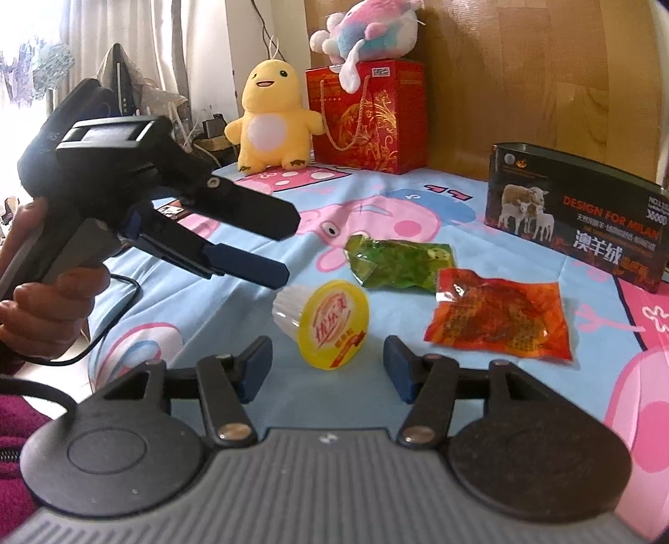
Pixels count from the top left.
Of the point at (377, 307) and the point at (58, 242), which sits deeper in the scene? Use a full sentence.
Between the point at (377, 307) and the point at (58, 242), the more distant from the lens is the point at (377, 307).
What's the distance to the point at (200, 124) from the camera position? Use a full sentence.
The scene depth at the point at (200, 124) is 75.4cm.
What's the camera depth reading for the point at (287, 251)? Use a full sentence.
The image puts the point at (287, 251) at a depth of 26.6cm.
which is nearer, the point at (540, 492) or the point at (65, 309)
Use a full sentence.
Of the point at (540, 492) and the point at (65, 309), the lower depth value goes to the point at (540, 492).
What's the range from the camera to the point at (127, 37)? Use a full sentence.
Relative to the camera, the point at (127, 37) sits at a depth of 120.7cm.
